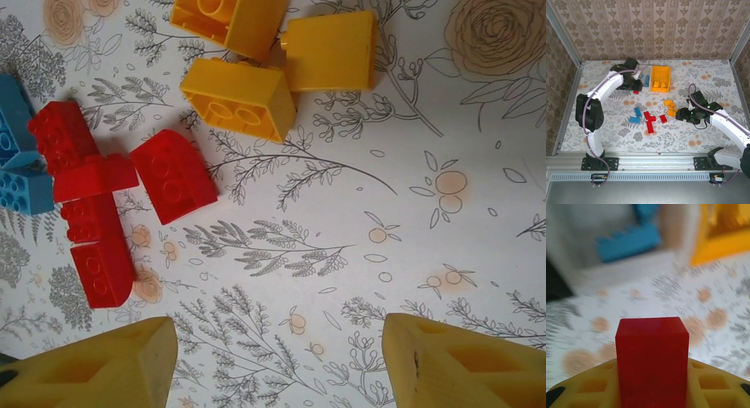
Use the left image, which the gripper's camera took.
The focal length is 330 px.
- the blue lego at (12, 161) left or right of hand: left
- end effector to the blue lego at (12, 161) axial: 172 millimeters
